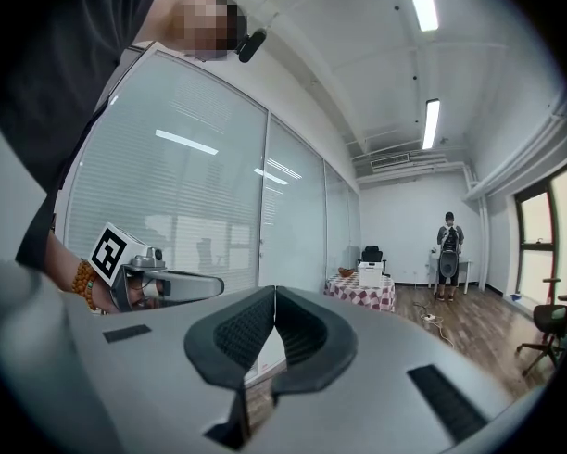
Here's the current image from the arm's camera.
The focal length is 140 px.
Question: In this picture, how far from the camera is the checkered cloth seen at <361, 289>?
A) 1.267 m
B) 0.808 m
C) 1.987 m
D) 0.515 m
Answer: A

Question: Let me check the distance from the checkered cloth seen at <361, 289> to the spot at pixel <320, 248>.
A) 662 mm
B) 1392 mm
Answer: A

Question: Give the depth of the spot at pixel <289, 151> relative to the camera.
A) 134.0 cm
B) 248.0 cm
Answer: A

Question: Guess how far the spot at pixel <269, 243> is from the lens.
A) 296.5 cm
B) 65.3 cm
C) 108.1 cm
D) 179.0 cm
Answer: C

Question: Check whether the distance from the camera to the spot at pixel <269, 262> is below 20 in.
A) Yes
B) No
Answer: B

